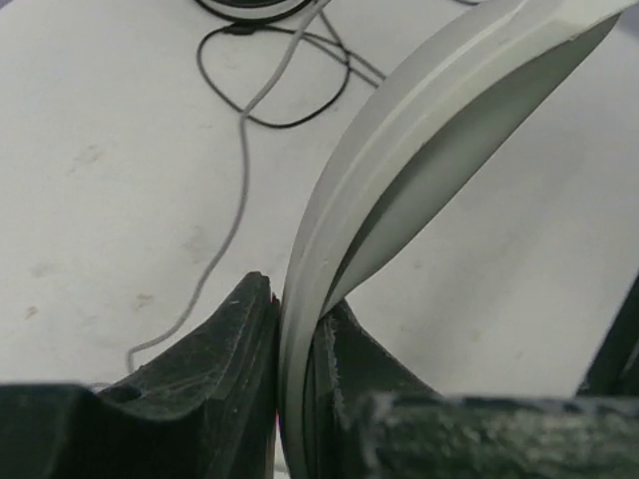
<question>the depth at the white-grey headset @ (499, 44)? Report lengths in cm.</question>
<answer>About 10 cm from the camera.</answer>
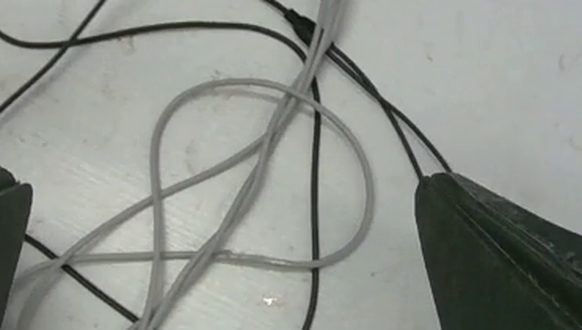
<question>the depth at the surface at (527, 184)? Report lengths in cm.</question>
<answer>About 40 cm from the camera.</answer>
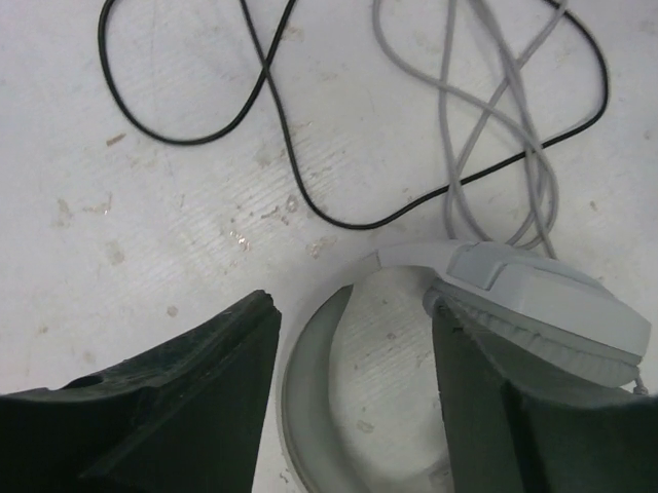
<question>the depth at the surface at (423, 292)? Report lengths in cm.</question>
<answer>About 29 cm from the camera.</answer>
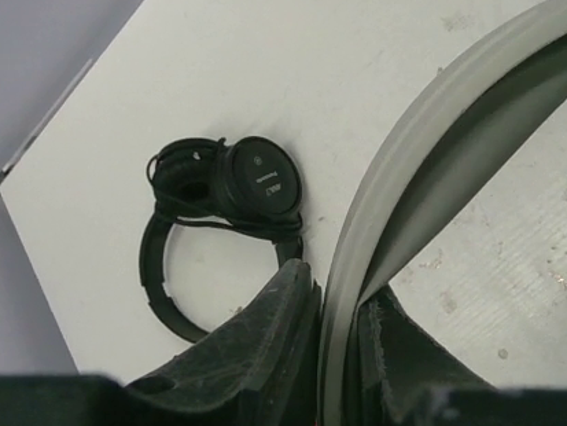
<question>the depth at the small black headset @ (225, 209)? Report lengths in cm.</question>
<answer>About 44 cm from the camera.</answer>
